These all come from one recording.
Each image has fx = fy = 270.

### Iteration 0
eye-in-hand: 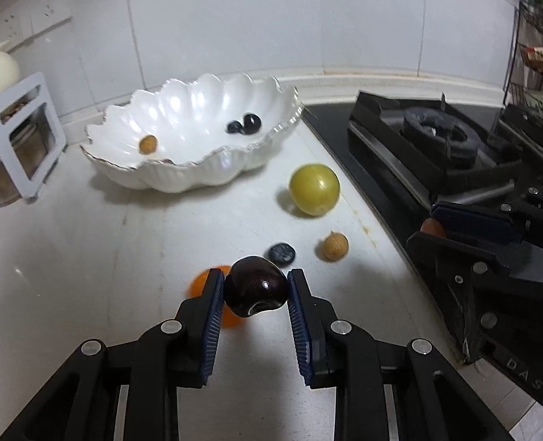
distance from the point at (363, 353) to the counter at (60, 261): 29.0 cm

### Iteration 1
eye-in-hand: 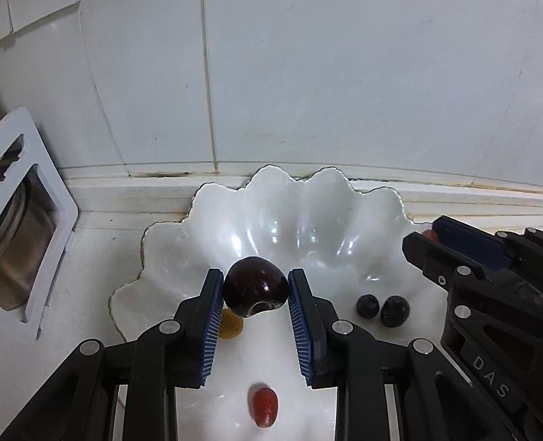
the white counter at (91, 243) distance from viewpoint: 26.5 cm
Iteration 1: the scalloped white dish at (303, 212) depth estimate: 26.2 cm
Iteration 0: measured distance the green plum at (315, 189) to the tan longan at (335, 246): 5.4 cm
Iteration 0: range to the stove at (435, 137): 27.5 cm
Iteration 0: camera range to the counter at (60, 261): 22.0 cm
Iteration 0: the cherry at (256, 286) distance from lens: 11.1 cm
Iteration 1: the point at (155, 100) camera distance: 21.1 cm
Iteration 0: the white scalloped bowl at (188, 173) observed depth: 22.9 cm
